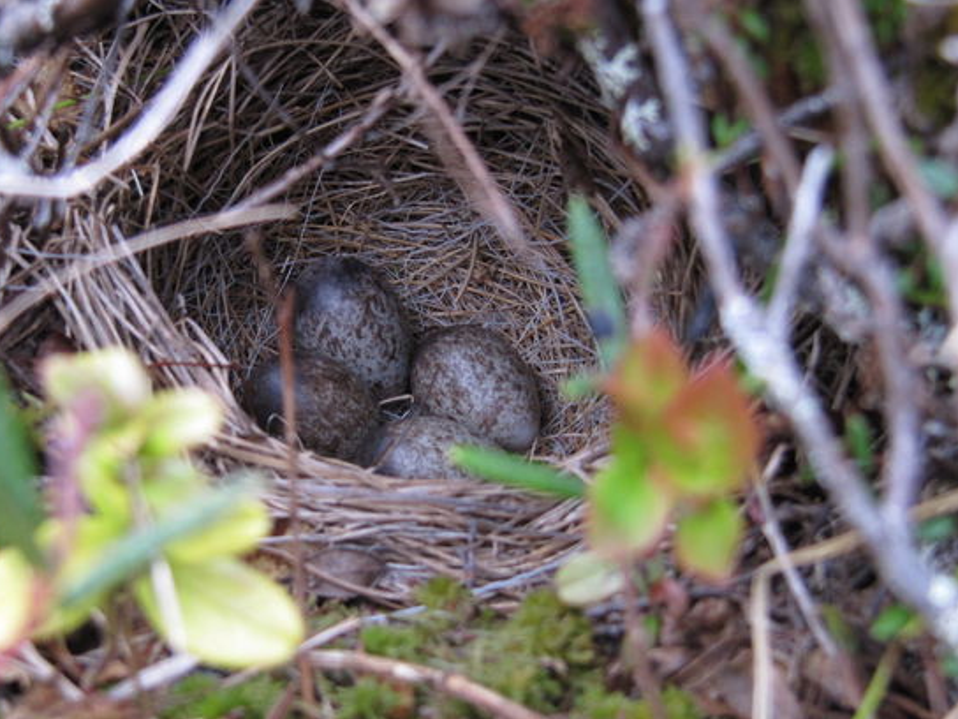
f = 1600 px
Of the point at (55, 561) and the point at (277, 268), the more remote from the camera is the point at (277, 268).
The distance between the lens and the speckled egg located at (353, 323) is 0.221 m.
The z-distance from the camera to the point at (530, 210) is 0.213 m.
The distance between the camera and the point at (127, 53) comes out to 0.172 m.
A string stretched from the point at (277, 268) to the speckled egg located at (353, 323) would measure 0.013 m.
